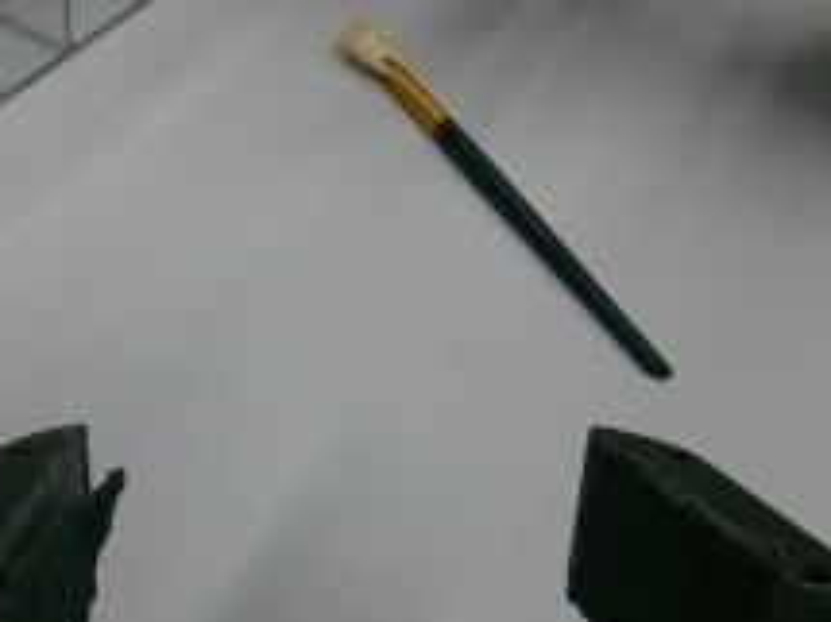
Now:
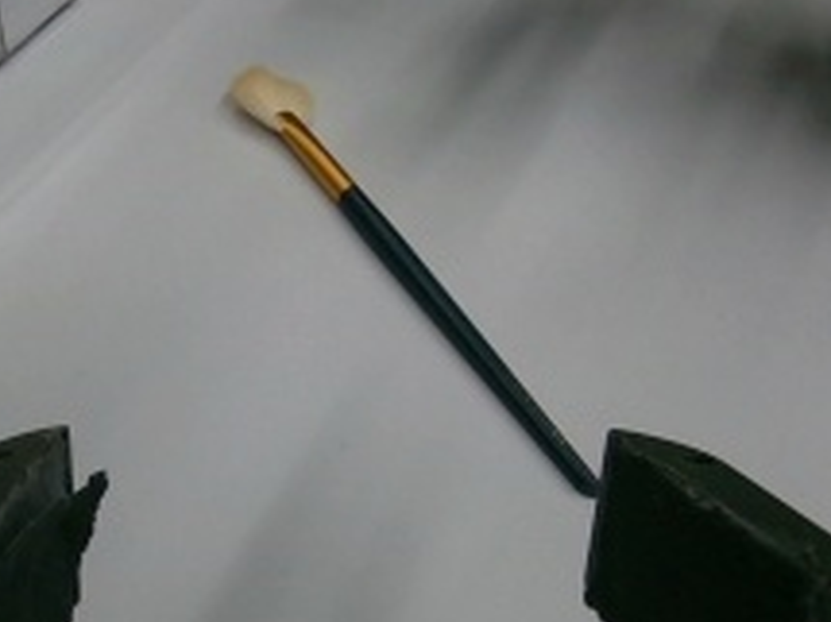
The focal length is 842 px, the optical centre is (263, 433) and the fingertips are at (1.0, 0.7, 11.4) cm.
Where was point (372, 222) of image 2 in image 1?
[468, 152]
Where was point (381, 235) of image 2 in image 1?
[472, 159]
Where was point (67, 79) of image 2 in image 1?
[199, 20]
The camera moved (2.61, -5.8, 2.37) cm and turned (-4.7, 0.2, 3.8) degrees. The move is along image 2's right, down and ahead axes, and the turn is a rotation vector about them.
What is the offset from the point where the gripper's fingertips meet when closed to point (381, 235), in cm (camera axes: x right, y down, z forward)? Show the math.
In image 1: (472, 159)
Lens distortion: small
Corrected for the turn = (472, 159) rotated by (4.7, -0.2, -3.8) degrees = (454, 67)
Disparity in y = 67 - 235 = -168 px
Pixels from centre = 67 - 433 = -366 px
Depth = (focal length · move down - pixels from centre · move ahead) / disparity = (842 · (-5.8) - (-366) · 2.37) / (-168) = (-4883.6 - (-867.42)) / (-168) = -4016.18 / (-168) = 23.9 cm
Right of the camera = (x - centre x) · depth / focal length = (381 - 263) · 23.9 / 842 = 3.3 cm
Down from the camera = (y - centre y) · depth / focal length = (235 - 433) · 23.9 / 842 = -5.6 cm
From the fingertips = (right, down, depth) - fingertips = (3.3, -5.6, 23.9) - (1.0, 0.7, 11.4) = (2.3, -6.3, 12.5) cm
Between the fingers? no
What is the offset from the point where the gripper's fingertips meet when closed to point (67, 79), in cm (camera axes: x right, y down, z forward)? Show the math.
In image 1: (199, 20)
Lens distortion: small
Corrected for the turn = (199, 20) rotated by (4.7, -0.2, -3.8) degrees = (162, -64)
Disparity in y = -64 - 79 = -143 px
Pixels from centre = -64 - 433 = -497 px
Depth = (focal length · move down - pixels from centre · move ahead) / disparity = (842 · (-5.8) - (-497) · 2.37) / (-143) = (-4883.6 - (-1177.89)) / (-143) = -3705.71 / (-143) = 25.9 cm
Right of the camera = (x - centre x) · depth / focal length = (67 - 263) · 25.9 / 842 = -6.0 cm
Down from the camera = (y - centre y) · depth / focal length = (79 - 433) · 25.9 / 842 = -10.9 cm
From the fingertips = (right, down, depth) - fingertips = (-6.0, -10.9, 25.9) - (1.0, 0.7, 11.4) = (-7.0, -11.6, 14.5) cm
Between the fingers? no
